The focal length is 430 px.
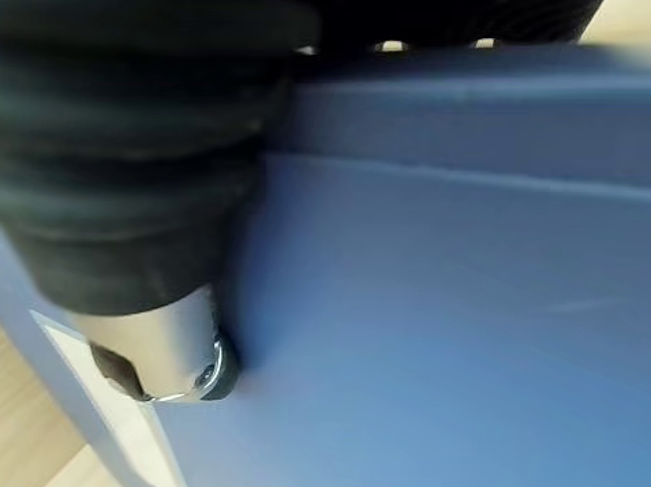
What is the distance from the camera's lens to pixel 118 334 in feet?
0.298

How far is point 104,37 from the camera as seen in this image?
5.7cm

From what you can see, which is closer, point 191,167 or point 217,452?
point 191,167

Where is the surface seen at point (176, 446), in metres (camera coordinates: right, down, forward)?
(-0.055, 0.075, 0.157)

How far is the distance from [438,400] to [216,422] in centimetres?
9.3

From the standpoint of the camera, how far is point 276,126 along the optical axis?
0.072 metres

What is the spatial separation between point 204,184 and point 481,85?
42 mm

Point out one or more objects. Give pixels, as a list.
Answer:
- blue folder (490, 345)

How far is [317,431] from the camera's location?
0.112 metres

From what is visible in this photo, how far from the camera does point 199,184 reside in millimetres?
65

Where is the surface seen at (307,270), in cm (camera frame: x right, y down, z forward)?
(-0.4, 0.6, 8.8)

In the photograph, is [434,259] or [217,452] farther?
[217,452]

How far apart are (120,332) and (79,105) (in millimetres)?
48

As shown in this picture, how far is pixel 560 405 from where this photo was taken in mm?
72

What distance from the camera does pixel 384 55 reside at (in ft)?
0.228

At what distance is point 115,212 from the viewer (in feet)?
0.214

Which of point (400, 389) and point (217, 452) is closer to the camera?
point (400, 389)
